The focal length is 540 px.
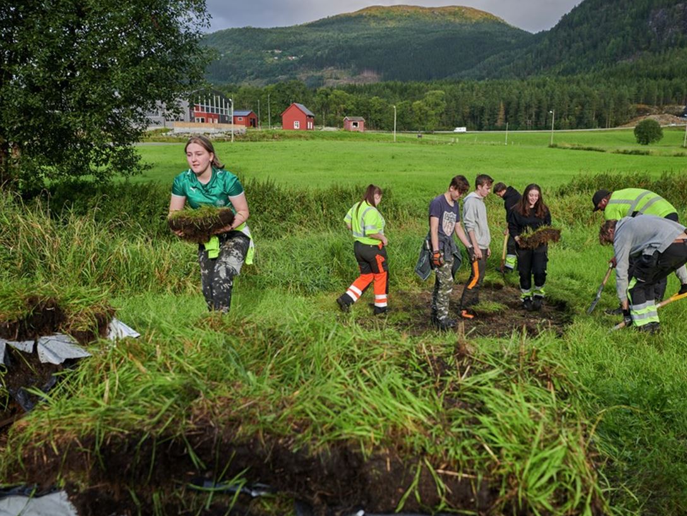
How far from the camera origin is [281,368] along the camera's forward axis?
280cm

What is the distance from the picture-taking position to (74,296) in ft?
14.4

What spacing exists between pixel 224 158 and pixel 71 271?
28661 mm

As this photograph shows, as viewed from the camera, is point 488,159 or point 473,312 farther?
point 488,159

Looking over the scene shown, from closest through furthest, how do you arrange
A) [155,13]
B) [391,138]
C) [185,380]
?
[185,380]
[155,13]
[391,138]

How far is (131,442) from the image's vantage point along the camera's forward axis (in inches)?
93.6

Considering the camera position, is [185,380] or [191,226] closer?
[185,380]

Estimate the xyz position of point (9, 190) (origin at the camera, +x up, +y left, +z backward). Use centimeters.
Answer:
(127, 629, -1060)

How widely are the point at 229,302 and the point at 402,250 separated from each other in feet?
19.5

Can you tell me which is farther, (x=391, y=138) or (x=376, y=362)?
(x=391, y=138)

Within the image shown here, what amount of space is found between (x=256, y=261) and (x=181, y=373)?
23.0ft

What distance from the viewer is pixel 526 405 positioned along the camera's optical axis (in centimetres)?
234

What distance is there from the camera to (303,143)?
53.9 metres

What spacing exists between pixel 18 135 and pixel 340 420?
1181cm

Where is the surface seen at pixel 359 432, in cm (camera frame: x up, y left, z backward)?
(-72, -7, -222)

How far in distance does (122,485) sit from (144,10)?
1170cm

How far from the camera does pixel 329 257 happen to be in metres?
10.1

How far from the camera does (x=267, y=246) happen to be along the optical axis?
34.4 feet

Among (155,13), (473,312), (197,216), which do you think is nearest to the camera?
(197,216)

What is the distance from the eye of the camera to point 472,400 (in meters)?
2.53

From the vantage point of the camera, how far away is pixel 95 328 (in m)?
4.08

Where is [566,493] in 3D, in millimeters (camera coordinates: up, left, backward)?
(-929, -879, -2081)

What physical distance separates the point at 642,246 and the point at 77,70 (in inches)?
441
